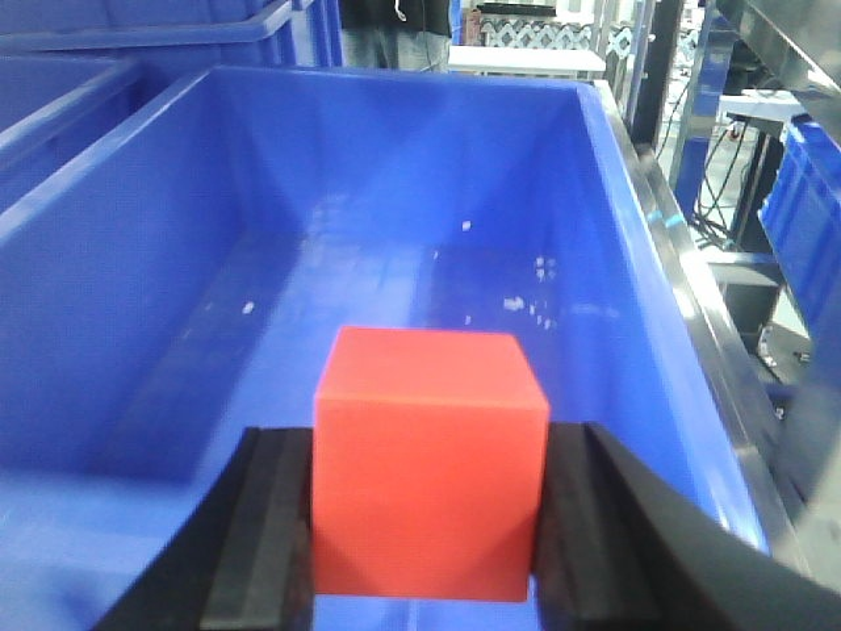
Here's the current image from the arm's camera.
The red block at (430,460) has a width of 3.5 centimetres.
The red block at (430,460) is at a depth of 9.6 centimetres.
